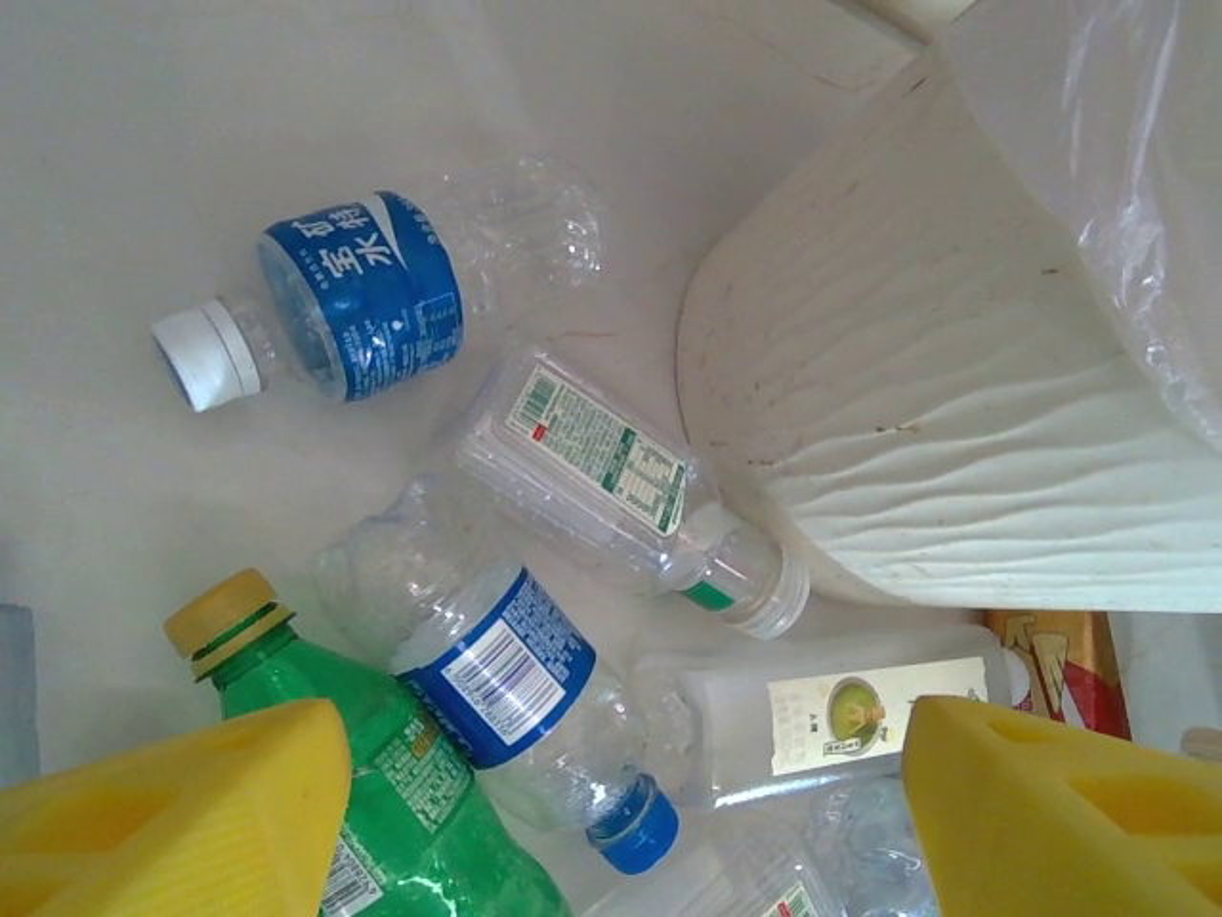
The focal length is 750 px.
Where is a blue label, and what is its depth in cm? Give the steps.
Pixel: (503, 686)
Endpoints: (445, 728), (568, 622)
Span in pixels = √((568 − 445)² + (728 − 622)²) = 162 px
Physical span ≈ 5.1 cm
Depth = focal length × physical span ÷ span in pixels = 750 × 5.1 ÷ 162 = 23.6 cm
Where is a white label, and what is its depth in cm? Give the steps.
Pixel: (829, 717)
Endpoints: (872, 671), (882, 753)
Span in pixels = √((882 − 872)² + (753 − 671)²) = 83 px
Physical span ≈ 3.1 cm
Depth = focal length × physical span ÷ span in pixels = 750 × 3.1 ÷ 83 = 28.0 cm
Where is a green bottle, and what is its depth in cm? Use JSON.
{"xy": [426, 849], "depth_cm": 20.9}
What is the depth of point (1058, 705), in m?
0.364
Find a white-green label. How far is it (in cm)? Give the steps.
Pixel: (554, 415)
Endpoints: (520, 394), (683, 504)
Span in pixels = √((683 − 520)² + (504 − 394)²) = 197 px
Physical span ≈ 7.1 cm
Depth = focal length × physical span ÷ span in pixels = 750 × 7.1 ÷ 197 = 27.0 cm
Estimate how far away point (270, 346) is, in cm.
23.2
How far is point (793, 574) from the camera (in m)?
0.308
